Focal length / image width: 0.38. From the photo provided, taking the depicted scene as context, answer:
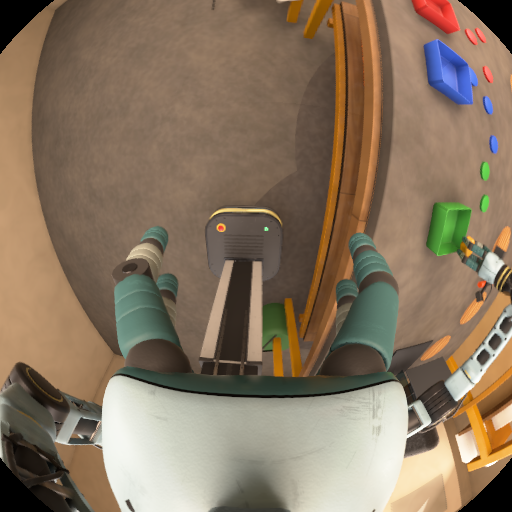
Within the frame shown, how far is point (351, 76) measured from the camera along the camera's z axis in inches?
19.02

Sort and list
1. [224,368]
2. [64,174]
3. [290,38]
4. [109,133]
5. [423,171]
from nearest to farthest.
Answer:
[423,171]
[224,368]
[290,38]
[109,133]
[64,174]

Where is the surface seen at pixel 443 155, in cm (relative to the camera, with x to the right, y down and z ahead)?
(45.7, -24.5, 27.6)

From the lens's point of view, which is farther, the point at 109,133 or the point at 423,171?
the point at 109,133

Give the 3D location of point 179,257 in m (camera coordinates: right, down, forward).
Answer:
(-0.590, 0.012, 1.437)

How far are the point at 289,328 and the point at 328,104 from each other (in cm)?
150.6

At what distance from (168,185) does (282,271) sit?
1027mm

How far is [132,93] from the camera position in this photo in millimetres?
804

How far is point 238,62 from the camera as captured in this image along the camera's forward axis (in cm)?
75.4

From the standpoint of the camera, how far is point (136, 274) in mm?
67

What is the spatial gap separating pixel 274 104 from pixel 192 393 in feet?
4.14

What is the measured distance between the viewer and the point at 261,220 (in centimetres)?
102.2

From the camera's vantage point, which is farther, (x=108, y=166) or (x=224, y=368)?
(x=108, y=166)

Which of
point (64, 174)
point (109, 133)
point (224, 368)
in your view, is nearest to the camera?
point (224, 368)

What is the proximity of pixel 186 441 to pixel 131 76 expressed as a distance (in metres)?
1.66

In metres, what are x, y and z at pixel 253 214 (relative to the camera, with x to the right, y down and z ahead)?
(-0.013, -0.216, 1.008)

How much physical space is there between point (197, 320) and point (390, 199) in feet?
6.07

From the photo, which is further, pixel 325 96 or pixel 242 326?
pixel 325 96

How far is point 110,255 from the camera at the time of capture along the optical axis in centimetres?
144.8

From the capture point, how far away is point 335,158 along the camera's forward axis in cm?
70.9

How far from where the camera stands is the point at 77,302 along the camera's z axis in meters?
1.81

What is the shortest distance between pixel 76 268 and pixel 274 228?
2191 millimetres

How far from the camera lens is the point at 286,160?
1076 millimetres
